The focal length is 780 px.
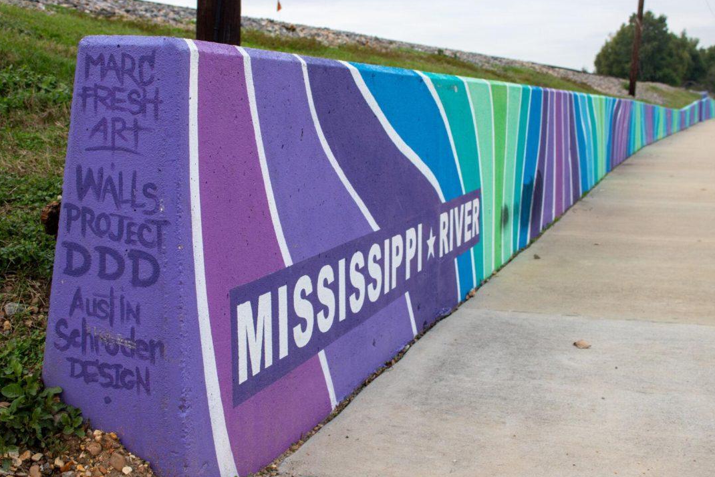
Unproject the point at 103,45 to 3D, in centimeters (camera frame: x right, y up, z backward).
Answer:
(-89, 67, -275)

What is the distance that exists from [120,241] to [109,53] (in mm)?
655

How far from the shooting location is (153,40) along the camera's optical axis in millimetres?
2644

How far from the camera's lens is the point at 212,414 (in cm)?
282

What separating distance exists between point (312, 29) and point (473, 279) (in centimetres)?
3051

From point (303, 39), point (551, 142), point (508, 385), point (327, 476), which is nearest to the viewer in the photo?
point (327, 476)

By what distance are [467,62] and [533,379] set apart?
3699 cm

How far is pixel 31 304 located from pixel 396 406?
1835 millimetres

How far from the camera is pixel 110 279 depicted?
9.07 ft

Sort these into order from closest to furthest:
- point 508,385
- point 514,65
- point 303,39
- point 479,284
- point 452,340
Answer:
1. point 508,385
2. point 452,340
3. point 479,284
4. point 303,39
5. point 514,65

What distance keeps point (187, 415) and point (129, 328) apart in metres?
0.36

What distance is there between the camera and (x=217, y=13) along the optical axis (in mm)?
5500

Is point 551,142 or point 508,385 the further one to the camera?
point 551,142

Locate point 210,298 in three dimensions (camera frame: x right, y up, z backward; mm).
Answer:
(-521, -211, -2793)

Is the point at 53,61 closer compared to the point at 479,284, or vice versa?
the point at 479,284

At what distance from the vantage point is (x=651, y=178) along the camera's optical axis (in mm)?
14432

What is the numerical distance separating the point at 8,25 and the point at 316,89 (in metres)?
7.52

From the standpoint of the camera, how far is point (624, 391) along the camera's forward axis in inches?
160

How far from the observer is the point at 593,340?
16.2 ft

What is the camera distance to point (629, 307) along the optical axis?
571cm

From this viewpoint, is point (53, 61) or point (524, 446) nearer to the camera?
point (524, 446)

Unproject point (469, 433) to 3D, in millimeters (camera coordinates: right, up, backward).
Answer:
(508, -883, -3543)

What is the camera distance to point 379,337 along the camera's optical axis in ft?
14.1
